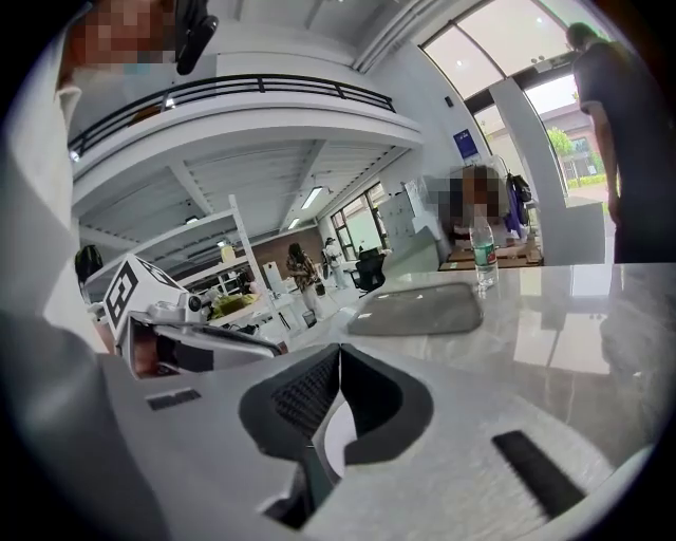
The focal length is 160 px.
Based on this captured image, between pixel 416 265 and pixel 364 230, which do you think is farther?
pixel 364 230

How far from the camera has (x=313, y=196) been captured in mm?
3510

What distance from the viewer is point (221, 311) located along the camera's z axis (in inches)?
46.84

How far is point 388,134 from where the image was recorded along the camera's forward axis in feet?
6.707

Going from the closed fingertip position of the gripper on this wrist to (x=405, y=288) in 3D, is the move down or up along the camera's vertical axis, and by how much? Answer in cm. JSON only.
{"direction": "down", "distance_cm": 4.4}

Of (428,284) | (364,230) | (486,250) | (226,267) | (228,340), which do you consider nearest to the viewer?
(228,340)

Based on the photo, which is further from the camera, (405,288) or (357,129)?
(357,129)

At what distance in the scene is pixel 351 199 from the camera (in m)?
4.795

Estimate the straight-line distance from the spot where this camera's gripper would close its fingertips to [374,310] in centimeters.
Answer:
44.5

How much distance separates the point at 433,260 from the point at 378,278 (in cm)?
100.2

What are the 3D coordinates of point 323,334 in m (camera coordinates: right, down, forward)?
(-0.052, 0.224, 0.478)

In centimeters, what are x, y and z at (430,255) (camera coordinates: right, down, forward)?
(158.8, -15.4, 256.6)

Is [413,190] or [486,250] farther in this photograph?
[413,190]

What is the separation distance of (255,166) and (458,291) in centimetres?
294.1

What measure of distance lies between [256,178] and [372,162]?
2707 millimetres

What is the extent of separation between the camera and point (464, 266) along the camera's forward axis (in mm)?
1795

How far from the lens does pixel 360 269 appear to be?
261.5 centimetres

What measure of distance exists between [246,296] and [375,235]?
409.1 centimetres

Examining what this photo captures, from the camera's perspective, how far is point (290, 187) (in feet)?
11.118

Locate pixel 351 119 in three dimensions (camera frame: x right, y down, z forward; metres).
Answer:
(0.153, -1.966, 1.723)

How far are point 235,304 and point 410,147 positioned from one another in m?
3.815

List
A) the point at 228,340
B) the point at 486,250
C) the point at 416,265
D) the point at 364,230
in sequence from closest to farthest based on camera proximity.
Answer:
the point at 228,340 < the point at 486,250 < the point at 416,265 < the point at 364,230

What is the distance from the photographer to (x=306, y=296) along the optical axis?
2.685 metres

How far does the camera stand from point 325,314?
2877mm

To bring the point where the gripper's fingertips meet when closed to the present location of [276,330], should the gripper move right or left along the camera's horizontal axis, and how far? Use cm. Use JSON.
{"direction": "left", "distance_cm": 69.3}

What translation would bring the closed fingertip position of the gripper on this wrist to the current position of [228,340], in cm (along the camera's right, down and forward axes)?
(-8.5, 1.0, 0.1)

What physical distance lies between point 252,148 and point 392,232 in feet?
10.214
